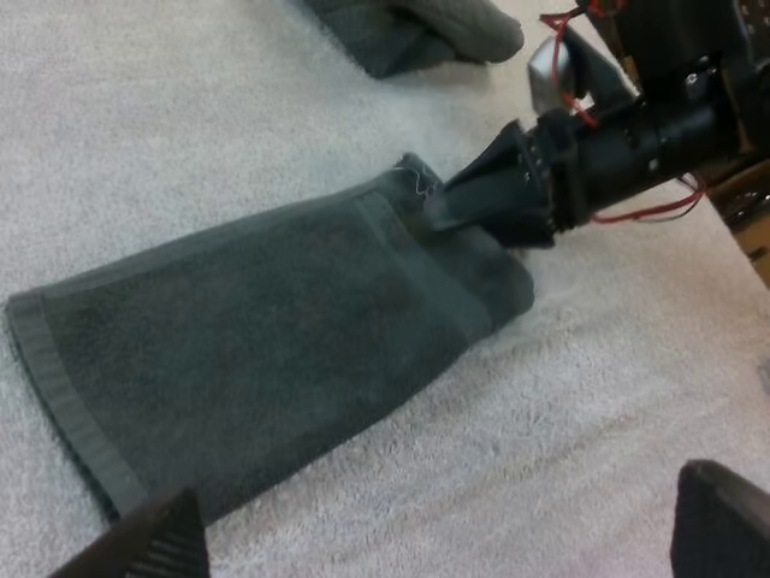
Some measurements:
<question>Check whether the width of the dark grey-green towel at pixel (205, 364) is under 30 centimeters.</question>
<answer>yes</answer>
